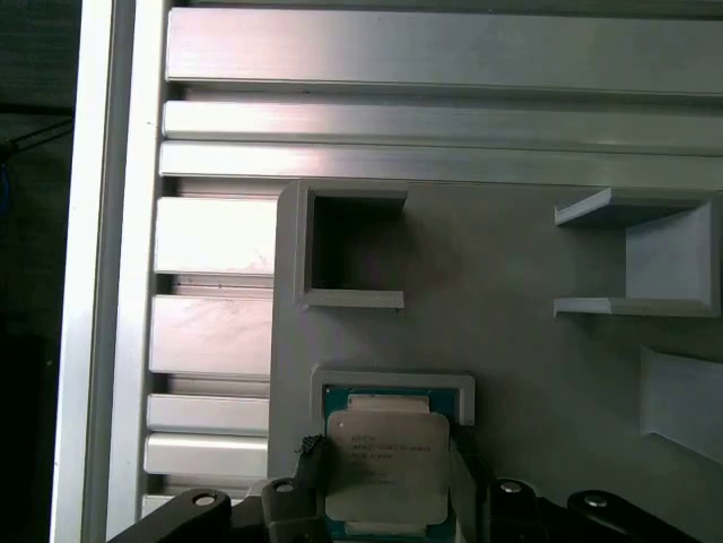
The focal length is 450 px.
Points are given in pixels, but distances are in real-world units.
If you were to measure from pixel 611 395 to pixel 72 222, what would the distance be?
0.22 meters

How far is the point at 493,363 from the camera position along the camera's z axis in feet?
0.56

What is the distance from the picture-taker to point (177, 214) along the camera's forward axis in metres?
0.18

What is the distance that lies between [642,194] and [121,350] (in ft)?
0.64

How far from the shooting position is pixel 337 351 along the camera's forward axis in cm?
17.1

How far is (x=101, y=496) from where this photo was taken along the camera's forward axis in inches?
7.02

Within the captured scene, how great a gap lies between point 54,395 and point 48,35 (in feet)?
2.83

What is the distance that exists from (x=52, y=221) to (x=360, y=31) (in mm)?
1123

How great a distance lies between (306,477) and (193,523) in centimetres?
3.2

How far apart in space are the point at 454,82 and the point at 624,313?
0.11 meters

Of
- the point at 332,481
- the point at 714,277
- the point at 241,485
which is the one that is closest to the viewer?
the point at 714,277

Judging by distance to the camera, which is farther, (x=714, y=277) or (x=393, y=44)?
(x=393, y=44)

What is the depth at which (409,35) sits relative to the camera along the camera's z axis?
0.599 feet

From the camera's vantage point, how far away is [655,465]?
0.17m

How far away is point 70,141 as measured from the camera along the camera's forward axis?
1.05m

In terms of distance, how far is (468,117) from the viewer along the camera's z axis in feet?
0.59

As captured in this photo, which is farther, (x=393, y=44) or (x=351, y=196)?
(x=393, y=44)

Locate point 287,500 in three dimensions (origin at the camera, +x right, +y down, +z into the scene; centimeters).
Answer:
(-1.7, 5.2, 10.4)

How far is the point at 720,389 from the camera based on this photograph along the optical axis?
0.13 m

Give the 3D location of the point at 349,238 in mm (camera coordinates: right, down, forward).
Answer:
(-4, -15, 173)

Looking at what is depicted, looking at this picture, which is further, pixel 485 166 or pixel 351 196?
pixel 485 166

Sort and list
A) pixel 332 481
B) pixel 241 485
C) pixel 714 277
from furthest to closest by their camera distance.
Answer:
pixel 241 485, pixel 332 481, pixel 714 277

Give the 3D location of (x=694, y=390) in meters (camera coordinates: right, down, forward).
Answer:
(0.109, 0.037, 0.144)
